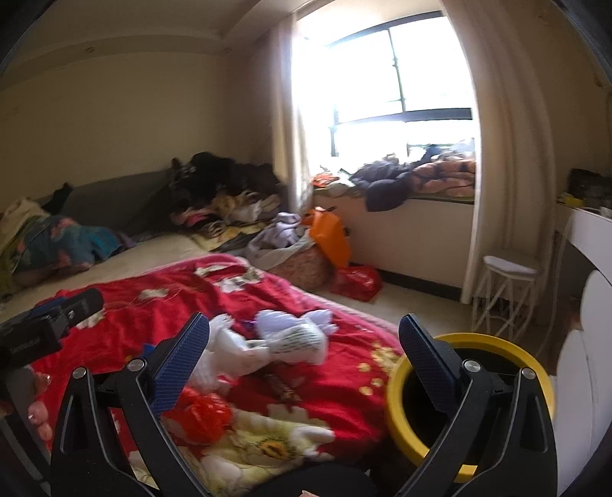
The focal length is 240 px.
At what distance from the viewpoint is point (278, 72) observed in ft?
5.797

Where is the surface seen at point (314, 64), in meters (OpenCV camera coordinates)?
(0.118, -2.156, 2.084)

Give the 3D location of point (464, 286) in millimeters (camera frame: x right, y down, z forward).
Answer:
(872, 195, 1054)

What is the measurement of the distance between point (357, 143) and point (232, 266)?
7.174 ft

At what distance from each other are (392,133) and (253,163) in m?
1.651

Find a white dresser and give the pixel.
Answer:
[589, 363]

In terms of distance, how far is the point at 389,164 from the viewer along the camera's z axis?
5.135 feet

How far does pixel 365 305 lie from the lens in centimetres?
146.0

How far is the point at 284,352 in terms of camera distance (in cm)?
29.2

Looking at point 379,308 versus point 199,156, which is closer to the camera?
point 379,308

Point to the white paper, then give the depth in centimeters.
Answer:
[290,338], 30.1 centimeters

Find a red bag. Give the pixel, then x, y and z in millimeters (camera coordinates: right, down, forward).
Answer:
(355, 279), at (354, 196, 1587)

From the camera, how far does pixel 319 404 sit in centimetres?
26.1

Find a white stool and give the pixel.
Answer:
[508, 290]

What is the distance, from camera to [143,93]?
5.603 ft

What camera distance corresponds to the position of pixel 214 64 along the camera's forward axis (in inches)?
84.53

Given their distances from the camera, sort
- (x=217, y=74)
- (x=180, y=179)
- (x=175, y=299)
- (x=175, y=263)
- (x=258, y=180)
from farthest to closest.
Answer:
1. (x=217, y=74)
2. (x=258, y=180)
3. (x=180, y=179)
4. (x=175, y=263)
5. (x=175, y=299)

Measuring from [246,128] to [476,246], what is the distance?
111.52 inches

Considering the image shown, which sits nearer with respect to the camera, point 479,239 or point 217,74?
point 479,239

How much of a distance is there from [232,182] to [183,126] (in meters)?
1.251

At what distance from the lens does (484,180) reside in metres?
0.875
